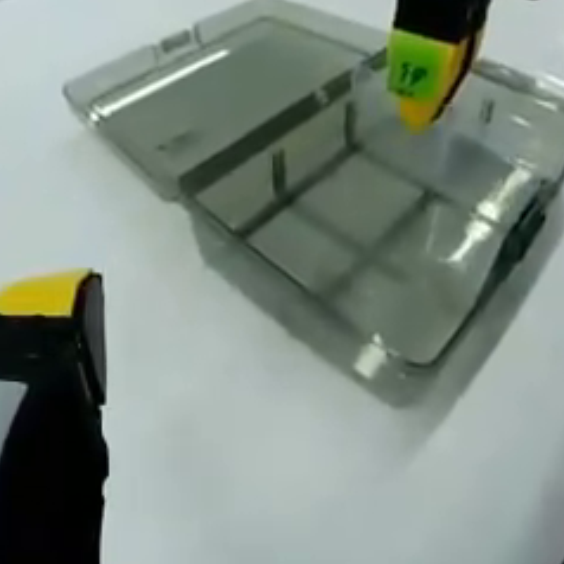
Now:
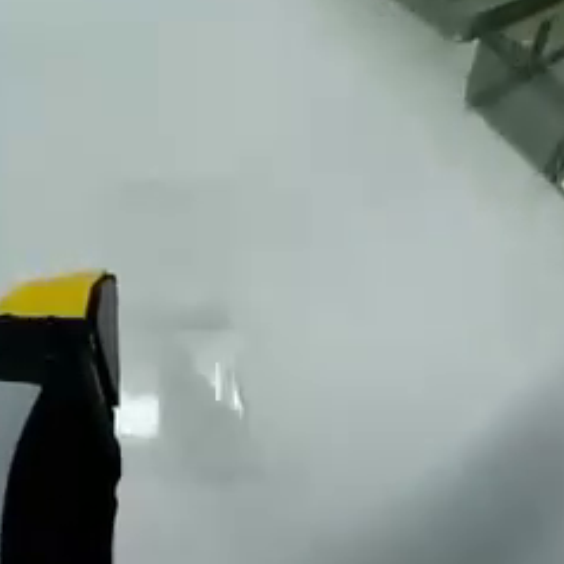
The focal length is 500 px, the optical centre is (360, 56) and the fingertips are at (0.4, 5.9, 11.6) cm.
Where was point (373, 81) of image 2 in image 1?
[114, 248]
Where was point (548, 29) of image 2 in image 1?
[283, 161]
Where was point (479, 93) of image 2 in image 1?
[218, 244]
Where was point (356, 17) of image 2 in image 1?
[105, 178]
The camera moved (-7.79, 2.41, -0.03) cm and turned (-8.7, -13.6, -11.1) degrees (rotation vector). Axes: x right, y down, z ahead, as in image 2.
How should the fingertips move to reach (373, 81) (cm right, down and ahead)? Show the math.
Match in image 1: (114, 248)
Lens distortion: too large to triangulate
Depth by eye ≈ 22.7 cm
Right of the camera = (x − centre x) × depth / focal length = (373 − 360) × 22.7 / 500 = 0.6 cm
Down from the camera = (y − centre y) × depth / focal length = (81 − 56) × 22.7 / 500 = 1.1 cm
Offset = (right, down, depth) − fingertips = (0.6, 1.1, 22.7) − (0.4, 5.9, 11.6) = (0.2, -4.8, 11.1) cm
If I closed now, would that point be between the fingertips? no
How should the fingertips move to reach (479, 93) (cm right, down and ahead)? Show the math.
Match in image 1: (218, 244)
Lens distortion: too large to triangulate
Depth by eye ≈ 21.0 cm
Right of the camera = (x − centre x) × depth / focal length = (479 − 360) × 21.0 / 500 = 5.0 cm
Down from the camera = (y − centre y) × depth / focal length = (93 − 56) × 21.0 / 500 = 1.6 cm
Offset = (right, down, depth) − fingertips = (5.0, 1.6, 21.0) − (0.4, 5.9, 11.6) = (4.6, -4.3, 9.4) cm
If I closed now, would that point be between the fingertips? no
